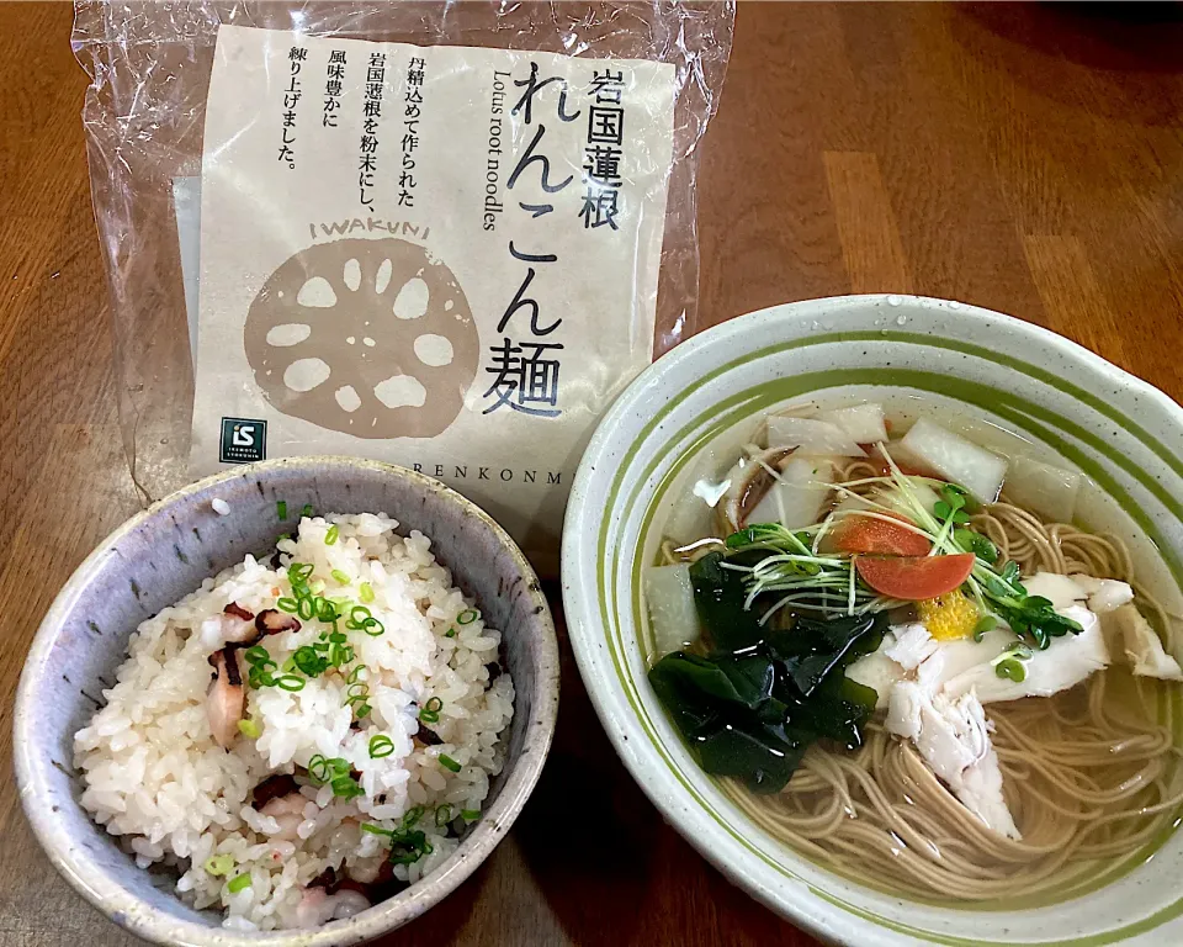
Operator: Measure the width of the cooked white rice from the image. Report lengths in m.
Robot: Looks like 0.093 m.
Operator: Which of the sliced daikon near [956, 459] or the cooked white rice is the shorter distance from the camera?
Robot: The cooked white rice is closer.
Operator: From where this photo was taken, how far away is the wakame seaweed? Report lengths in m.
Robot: 0.271 m or so.
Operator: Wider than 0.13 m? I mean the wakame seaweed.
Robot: No
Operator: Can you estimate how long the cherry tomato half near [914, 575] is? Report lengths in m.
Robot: Roughly 0.028 m.
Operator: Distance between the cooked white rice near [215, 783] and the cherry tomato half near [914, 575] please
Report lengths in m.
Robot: Looks like 0.171 m.
